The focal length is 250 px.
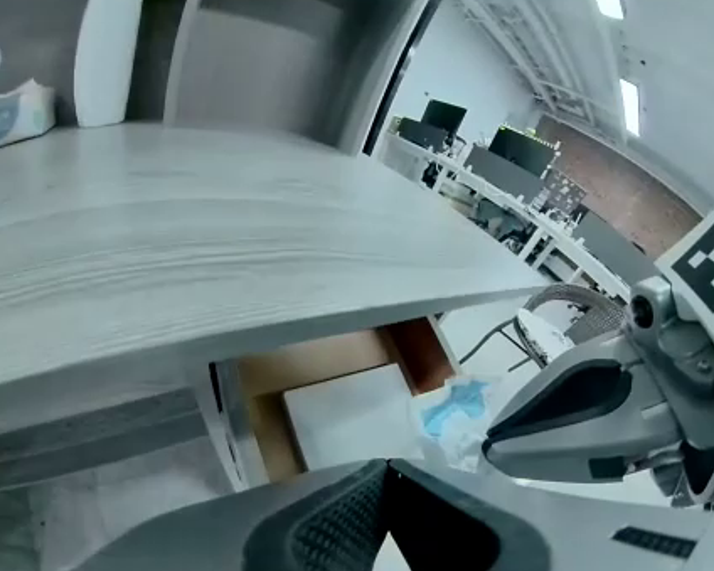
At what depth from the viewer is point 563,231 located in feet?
5.358

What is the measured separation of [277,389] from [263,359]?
2.8cm

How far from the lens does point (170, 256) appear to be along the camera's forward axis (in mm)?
78

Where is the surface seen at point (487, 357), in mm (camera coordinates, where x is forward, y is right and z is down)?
(1353, 782, 414)

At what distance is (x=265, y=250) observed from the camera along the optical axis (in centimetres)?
9.8

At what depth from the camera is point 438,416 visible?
0.385 feet

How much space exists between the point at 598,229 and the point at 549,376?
2.082 m

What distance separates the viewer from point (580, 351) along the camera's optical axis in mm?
123

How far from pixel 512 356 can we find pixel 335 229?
1748mm

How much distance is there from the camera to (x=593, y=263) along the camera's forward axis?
1.395m

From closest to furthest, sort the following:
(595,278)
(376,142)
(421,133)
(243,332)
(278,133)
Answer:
(243,332), (278,133), (595,278), (421,133), (376,142)

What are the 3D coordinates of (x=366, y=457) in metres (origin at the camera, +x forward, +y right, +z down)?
(0.165, 0.005, 0.130)

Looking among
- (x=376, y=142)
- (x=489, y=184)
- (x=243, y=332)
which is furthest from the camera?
(x=376, y=142)

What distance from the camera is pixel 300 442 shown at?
155 mm

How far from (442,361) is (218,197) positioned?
0.212 meters

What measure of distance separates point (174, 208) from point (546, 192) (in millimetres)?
2462

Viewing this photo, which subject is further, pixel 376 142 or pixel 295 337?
pixel 376 142

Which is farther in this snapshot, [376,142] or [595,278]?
[376,142]

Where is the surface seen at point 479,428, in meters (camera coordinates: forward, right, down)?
(0.125, 0.073, 0.084)

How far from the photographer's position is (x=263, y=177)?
169 mm

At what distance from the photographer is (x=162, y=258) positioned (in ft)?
0.250

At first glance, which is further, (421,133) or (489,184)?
(421,133)

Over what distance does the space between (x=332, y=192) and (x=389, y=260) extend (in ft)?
0.291
